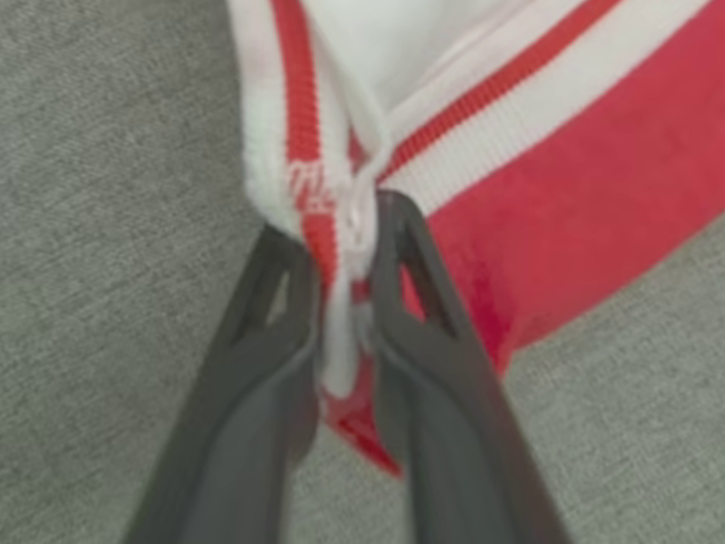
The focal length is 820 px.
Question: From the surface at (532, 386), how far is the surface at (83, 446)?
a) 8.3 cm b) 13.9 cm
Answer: a

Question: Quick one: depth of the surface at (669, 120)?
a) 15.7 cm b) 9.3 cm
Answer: a

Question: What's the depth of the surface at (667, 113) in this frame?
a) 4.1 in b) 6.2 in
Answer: b

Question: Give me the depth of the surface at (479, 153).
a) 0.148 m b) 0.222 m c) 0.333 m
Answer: a

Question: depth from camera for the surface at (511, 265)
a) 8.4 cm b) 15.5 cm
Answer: b

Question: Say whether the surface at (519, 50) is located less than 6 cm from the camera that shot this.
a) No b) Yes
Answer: a

